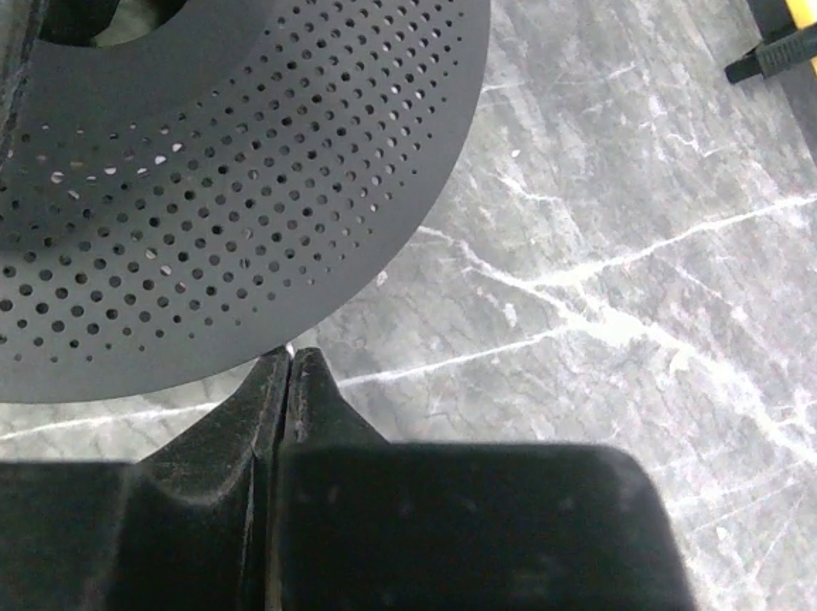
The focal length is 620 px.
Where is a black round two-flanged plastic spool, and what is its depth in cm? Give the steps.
Location: (235, 149)
Opposite edges: (68, 46), (179, 382)
Span in the image = √((179 − 68)² + (382 − 46)²) = 354 px
Physical span ≈ 7.1 cm
Distance = focal length × physical span ÷ span in the image = 620 × 7.1 ÷ 354 = 12.4 cm
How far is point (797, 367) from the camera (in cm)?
28.3
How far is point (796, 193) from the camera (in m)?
0.29
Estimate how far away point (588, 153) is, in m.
0.25
